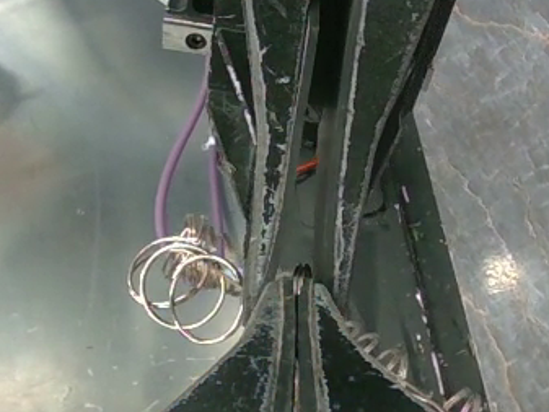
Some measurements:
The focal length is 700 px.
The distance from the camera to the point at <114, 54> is 70.5 centimeters.
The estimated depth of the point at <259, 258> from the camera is 15.5 centimeters.
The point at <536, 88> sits 56.3 centimeters from the camera.
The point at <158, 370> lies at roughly 58.2 centimeters from the camera.
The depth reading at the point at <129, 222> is 63.6 centimeters.
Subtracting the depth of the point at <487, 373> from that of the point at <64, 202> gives 16.0 centimeters.
